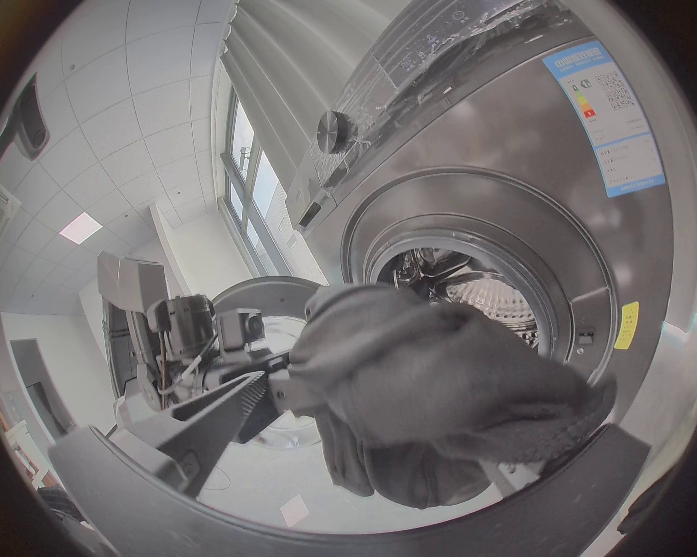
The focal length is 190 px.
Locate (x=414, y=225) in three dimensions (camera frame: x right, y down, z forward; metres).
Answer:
(0.082, -0.066, 0.224)

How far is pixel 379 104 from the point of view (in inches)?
5.84

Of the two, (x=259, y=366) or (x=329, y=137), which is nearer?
(x=259, y=366)

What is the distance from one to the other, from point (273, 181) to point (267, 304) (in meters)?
1.960

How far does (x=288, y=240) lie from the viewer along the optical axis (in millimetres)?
2356

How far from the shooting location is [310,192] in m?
0.326

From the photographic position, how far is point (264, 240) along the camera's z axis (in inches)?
101.40

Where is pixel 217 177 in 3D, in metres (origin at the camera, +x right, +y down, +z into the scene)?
(-2.245, -1.730, 2.582)

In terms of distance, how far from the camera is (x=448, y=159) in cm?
14.3

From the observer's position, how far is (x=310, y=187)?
0.321 m

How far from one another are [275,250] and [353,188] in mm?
2632

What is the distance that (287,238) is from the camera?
233.7cm

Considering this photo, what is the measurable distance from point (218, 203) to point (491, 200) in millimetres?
4359

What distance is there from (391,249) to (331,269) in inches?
7.96

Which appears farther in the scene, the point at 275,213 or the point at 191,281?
the point at 191,281

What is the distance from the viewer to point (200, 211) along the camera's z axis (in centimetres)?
301.8

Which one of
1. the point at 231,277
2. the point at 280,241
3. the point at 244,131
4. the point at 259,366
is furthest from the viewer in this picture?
the point at 231,277

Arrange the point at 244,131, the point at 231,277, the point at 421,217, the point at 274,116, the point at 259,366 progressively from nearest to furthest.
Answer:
the point at 259,366, the point at 421,217, the point at 274,116, the point at 244,131, the point at 231,277

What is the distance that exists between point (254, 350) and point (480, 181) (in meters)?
0.242

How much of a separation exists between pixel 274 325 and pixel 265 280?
0.320ft

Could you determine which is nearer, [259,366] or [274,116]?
[259,366]

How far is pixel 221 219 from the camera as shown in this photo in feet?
10.728

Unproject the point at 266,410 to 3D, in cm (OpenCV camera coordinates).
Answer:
(-5.6, 9.0, 10.5)
